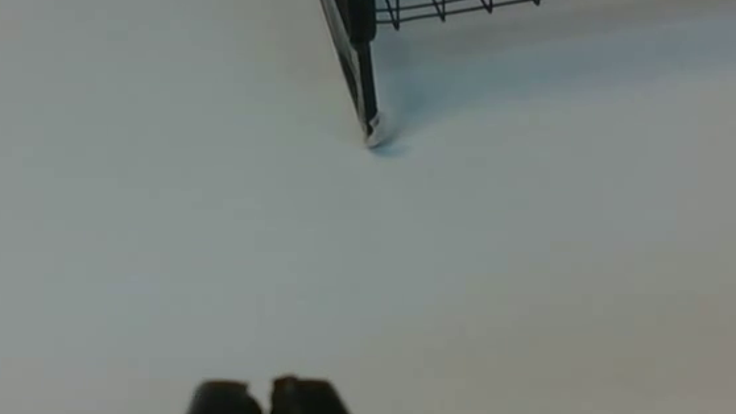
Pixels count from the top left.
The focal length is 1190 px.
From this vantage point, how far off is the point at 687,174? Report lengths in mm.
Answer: approx. 348 millimeters
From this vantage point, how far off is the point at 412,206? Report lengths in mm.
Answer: approx. 342 millimeters
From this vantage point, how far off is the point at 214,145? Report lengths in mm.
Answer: approx. 364 millimeters
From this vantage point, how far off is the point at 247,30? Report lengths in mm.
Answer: approx. 406 millimeters
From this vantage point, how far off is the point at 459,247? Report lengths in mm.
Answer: approx. 329 millimeters
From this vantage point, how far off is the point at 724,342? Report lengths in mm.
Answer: approx. 305 millimeters
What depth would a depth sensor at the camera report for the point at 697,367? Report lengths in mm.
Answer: approx. 300 millimeters
